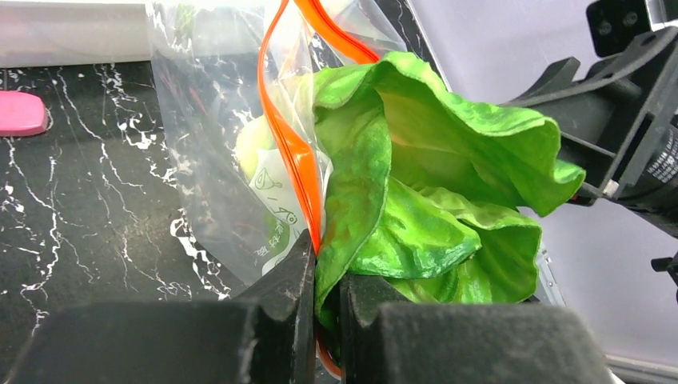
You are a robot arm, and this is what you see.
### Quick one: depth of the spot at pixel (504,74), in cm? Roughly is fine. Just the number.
61

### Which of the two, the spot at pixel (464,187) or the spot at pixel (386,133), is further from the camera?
spot at pixel (464,187)

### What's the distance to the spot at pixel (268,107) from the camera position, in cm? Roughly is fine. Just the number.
13

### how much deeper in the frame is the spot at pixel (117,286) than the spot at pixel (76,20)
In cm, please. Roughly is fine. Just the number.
6

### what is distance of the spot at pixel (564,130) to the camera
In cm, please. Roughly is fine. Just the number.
19

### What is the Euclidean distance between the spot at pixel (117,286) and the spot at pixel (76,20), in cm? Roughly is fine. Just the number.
26

